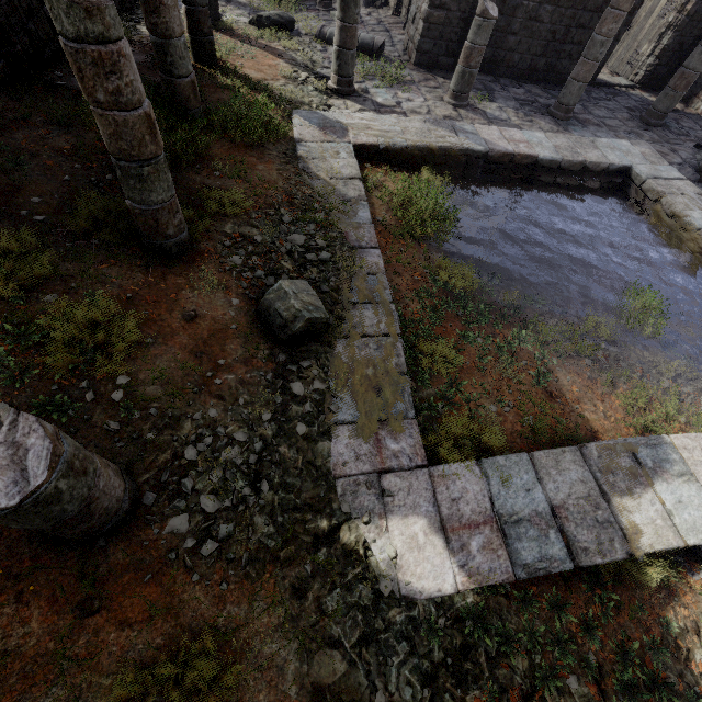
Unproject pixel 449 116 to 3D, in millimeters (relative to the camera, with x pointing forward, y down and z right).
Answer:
(9836, -6562, 2751)

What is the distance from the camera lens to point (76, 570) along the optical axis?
2.72 metres

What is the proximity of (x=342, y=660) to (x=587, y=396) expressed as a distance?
15.9 ft

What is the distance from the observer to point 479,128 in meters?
8.93

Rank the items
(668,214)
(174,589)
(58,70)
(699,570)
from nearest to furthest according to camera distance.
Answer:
1. (174,589)
2. (699,570)
3. (58,70)
4. (668,214)

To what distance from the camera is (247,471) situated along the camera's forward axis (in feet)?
12.0

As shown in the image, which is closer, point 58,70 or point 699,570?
point 699,570

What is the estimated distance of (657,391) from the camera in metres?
5.71

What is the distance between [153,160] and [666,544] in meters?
7.09

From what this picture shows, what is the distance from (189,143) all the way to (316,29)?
999 centimetres

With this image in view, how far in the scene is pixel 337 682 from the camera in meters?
2.98

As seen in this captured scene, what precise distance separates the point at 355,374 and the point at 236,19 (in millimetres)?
14288

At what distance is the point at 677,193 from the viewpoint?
8.48 m

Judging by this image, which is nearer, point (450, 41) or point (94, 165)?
point (94, 165)

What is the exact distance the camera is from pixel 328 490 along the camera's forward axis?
3852mm

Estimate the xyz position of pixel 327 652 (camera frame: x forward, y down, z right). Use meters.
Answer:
(3.07, 2.64, -0.21)

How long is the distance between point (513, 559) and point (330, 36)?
14.9 metres

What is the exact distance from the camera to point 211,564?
3.15 meters

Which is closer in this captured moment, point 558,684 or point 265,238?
point 558,684

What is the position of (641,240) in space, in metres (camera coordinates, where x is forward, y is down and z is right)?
(8.29, -2.60, 6.85)

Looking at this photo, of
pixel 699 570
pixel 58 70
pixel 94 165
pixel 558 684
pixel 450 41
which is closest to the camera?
pixel 558 684

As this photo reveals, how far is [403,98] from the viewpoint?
33.1 ft

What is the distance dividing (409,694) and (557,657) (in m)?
1.49
